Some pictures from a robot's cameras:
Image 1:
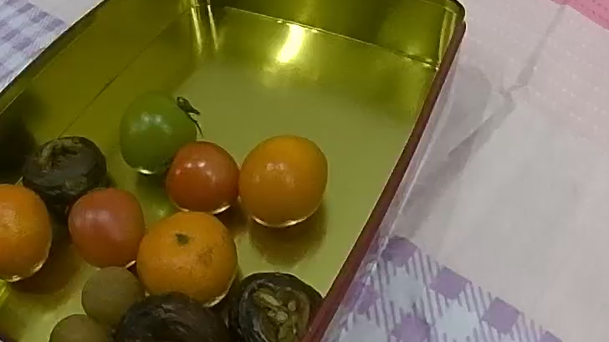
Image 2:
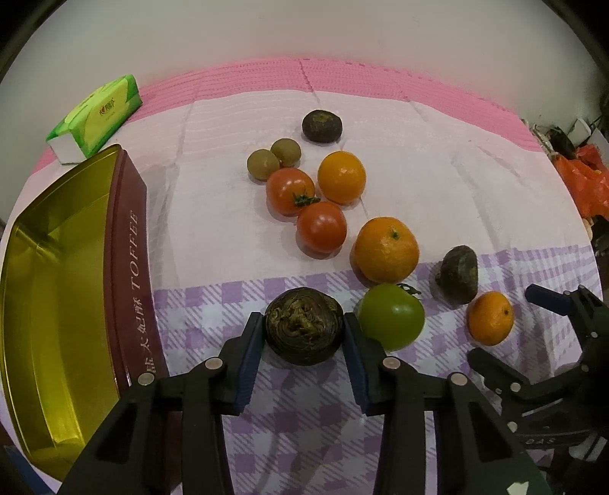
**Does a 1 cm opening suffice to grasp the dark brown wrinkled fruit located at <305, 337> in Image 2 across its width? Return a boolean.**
False

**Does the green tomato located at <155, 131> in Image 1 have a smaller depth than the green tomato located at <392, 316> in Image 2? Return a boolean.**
False

